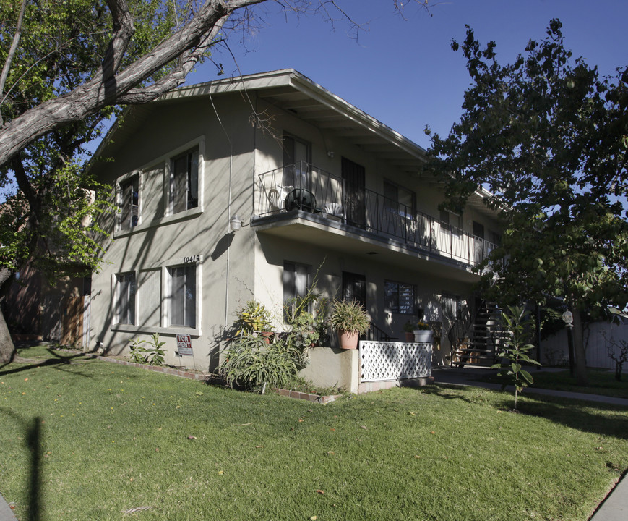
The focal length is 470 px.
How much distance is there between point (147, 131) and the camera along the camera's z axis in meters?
14.3

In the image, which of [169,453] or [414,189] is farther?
[414,189]

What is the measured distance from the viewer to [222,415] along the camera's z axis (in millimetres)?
6484

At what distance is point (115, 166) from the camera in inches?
629

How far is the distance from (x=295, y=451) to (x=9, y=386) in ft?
21.8

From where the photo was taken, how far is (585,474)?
15.0 ft

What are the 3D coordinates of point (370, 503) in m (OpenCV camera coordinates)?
(0.45, 1.94, 3.77)

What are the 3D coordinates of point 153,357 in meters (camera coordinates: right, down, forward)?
(-4.10, 2.48, 12.02)

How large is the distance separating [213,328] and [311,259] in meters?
2.76

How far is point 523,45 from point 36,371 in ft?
45.1

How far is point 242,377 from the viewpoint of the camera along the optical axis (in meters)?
8.42

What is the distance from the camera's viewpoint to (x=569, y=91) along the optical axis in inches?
404

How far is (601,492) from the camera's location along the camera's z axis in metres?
4.16

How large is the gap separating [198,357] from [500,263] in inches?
289

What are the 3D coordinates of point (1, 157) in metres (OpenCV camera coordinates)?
(-3.36, -1.11, 5.05)

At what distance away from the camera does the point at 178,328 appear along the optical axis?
11.8 meters

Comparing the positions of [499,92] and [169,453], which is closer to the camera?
[169,453]

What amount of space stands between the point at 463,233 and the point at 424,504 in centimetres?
1279

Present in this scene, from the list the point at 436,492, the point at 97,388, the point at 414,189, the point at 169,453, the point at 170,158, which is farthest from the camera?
the point at 414,189

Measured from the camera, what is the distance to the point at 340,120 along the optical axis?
1155 cm

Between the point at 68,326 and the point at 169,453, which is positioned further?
the point at 68,326

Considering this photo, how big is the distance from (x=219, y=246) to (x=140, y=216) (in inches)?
182

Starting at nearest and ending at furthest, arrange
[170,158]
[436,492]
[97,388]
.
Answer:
[436,492], [97,388], [170,158]
